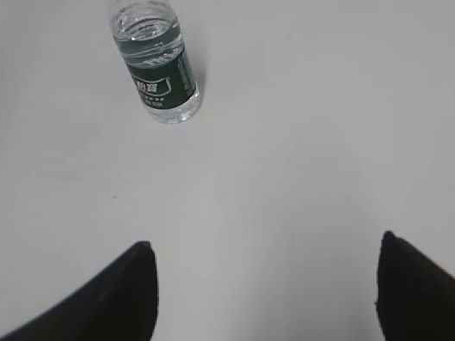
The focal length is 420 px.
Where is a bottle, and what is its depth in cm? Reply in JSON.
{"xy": [156, 57], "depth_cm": 37.3}
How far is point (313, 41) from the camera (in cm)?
51.1
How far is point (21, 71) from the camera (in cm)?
50.4
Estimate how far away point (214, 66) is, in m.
0.494
